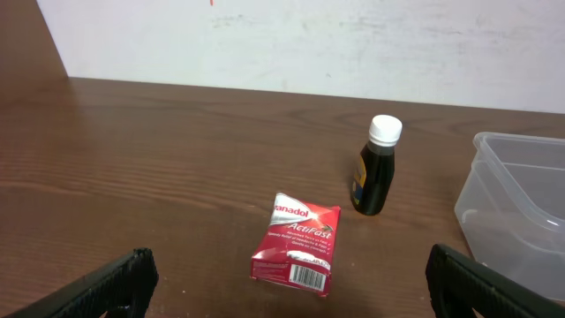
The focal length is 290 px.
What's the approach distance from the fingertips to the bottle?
About 186 millimeters
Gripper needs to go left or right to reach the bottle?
Right
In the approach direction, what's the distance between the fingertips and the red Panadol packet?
About 109 millimeters
